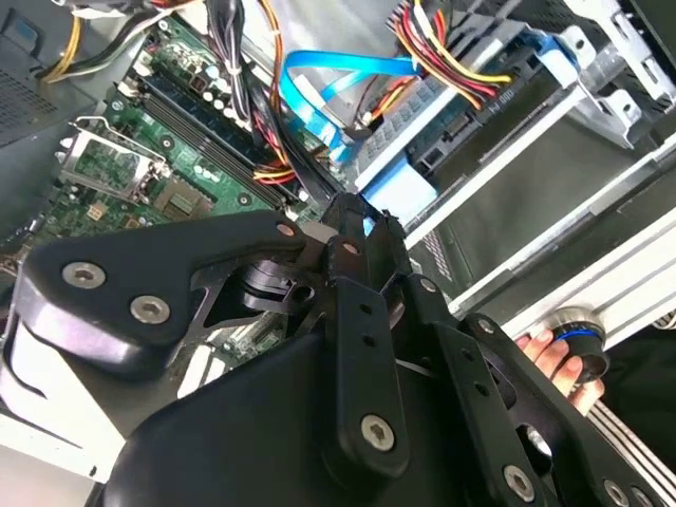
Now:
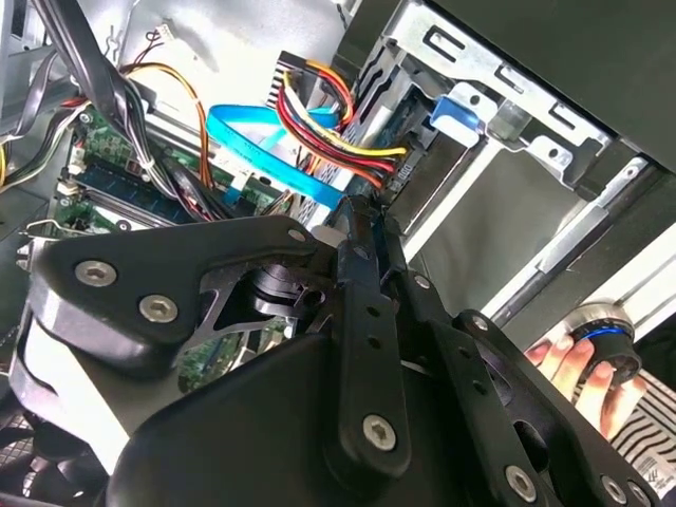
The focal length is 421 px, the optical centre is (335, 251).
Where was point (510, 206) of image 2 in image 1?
[550, 176]
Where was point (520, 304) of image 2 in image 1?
[568, 239]
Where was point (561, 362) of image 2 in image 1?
[539, 354]
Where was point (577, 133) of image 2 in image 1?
[657, 87]
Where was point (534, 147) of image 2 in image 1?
[613, 100]
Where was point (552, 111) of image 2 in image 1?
[644, 62]
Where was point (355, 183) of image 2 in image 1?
[452, 105]
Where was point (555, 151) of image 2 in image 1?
[628, 106]
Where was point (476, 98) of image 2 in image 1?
[581, 43]
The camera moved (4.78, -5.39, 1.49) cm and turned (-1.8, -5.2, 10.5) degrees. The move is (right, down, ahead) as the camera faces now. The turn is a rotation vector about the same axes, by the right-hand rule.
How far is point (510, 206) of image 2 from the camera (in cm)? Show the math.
Match in image 1: (550, 176)
Lens distortion: small
Without the rotation = (550, 176) rotated by (1.8, 5.2, -10.5) degrees = (582, 114)
Shift in y = 114 - 206 = -92 px
Pixels from centre = 114 - 251 = -137 px
Depth = (focal length * move down - pixels from centre * move ahead) / shift = (421 * (-5.39) - (-137) * 1.49) / (-92) = (-2269.19 - (-204.13)) / (-92) = -2065.06 / (-92) = 22.4 cm
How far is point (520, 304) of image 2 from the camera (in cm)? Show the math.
Match in image 1: (568, 239)
Lens distortion: small
Without the rotation = (568, 239) rotated by (1.8, 5.2, -10.5) degrees = (613, 176)
Shift in y = 176 - 304 = -128 px
Pixels from centre = 176 - 251 = -75 px
Depth = (focal length * move down - pixels from centre * move ahead) / shift = (421 * (-5.39) - (-75) * 1.49) / (-128) = (-2269.19 - (-111.75)) / (-128) = -2157.44 / (-128) = 16.9 cm
